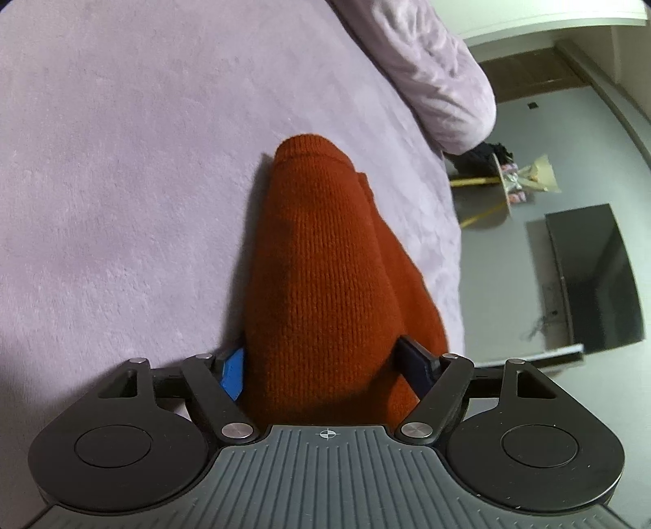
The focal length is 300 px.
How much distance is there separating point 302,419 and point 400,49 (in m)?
0.585

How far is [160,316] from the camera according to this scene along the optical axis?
0.114m

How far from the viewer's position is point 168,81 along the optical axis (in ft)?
0.420

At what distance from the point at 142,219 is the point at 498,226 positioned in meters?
2.283

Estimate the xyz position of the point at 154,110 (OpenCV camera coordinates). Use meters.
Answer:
(-0.087, -0.080, 0.121)

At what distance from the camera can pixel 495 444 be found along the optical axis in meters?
0.052

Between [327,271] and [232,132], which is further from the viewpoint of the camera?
[232,132]

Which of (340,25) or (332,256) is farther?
(340,25)

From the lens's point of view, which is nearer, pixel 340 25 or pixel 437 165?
pixel 340 25

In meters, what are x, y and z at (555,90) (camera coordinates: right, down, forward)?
(2.268, -1.783, 1.989)

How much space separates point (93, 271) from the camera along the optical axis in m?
0.092

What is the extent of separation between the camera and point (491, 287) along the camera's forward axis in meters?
1.821

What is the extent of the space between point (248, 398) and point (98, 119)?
0.141 metres

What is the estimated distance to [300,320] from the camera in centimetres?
12.0

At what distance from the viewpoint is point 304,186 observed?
0.149 metres

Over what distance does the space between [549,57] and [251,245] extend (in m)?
4.046

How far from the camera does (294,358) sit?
0.116 metres

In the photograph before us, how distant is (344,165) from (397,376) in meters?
0.117

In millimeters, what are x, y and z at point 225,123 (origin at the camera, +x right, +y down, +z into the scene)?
(-61, -88, 161)

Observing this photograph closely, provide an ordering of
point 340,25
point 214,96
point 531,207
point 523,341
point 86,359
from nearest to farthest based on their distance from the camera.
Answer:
point 86,359
point 214,96
point 340,25
point 523,341
point 531,207

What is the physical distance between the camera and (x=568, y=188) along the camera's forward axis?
1687 millimetres

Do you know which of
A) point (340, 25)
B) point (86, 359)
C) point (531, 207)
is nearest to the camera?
point (86, 359)

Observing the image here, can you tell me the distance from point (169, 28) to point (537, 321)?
2057mm
